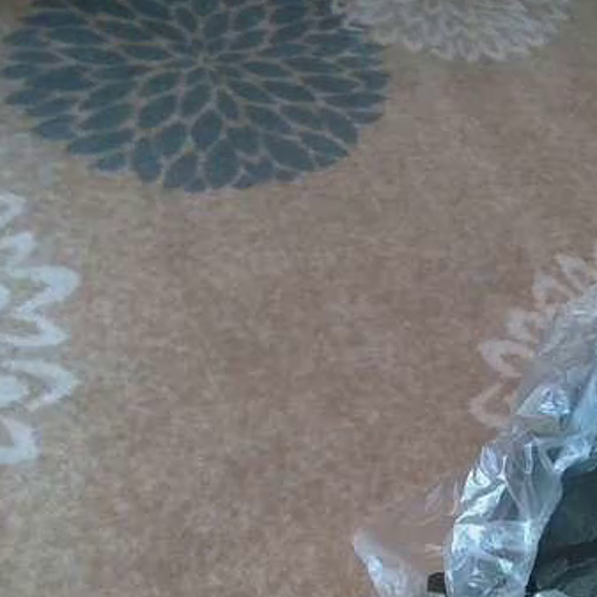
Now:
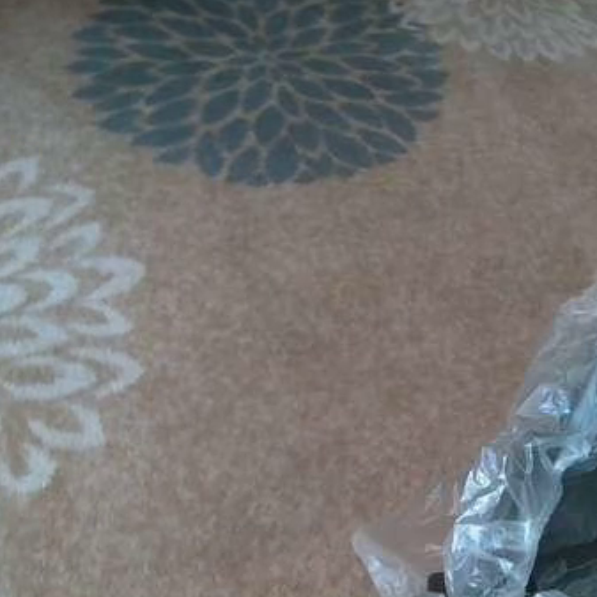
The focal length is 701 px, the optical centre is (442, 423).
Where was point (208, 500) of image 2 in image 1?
[144, 511]
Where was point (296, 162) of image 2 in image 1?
[236, 166]
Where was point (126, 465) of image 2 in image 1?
[60, 477]
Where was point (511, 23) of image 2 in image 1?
[454, 23]
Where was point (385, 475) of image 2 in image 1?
[324, 481]
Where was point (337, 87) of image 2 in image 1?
[278, 90]
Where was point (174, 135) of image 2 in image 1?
[109, 141]
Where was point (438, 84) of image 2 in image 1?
[380, 85]
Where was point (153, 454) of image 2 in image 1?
[87, 466]
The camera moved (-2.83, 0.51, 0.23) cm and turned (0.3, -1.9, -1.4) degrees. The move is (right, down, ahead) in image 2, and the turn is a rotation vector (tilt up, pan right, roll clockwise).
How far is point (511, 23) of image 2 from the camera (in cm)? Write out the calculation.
Match in image 1: (454, 23)
Lens distortion: small
With the camera's turn undone = (454, 23) rotated by (-0.3, 1.9, 1.4) degrees = (487, 28)
Disparity in x = 487 − 511 = -24 px
Pixels from centre = 487 − 442 = 45 px
Depth = (focal length × move right − pixels from centre × move ahead) ÷ disparity = (701 × (-2.83) − 45 × 0.23) ÷ (-24) = (-1983.83 − 10.35) ÷ (-24) = -1994.18 ÷ (-24) = 83.1 cm
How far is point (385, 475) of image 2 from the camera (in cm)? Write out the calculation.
Match in image 1: (324, 481)
Lens distortion: small
With the camera's turn undone = (324, 481) rotated by (-0.3, 1.9, 1.4) degrees = (346, 482)
Disparity in x = 346 − 385 = -39 px
Pixels from centre = 346 − 442 = -96 px
Depth = (focal length × move right − pixels from centre × move ahead) ÷ disparity = (701 × (-2.83) − (-96) × 0.23) ÷ (-39) = (-1983.83 − (-22.08)) ÷ (-39) = -1961.75 ÷ (-39) = 50.3 cm
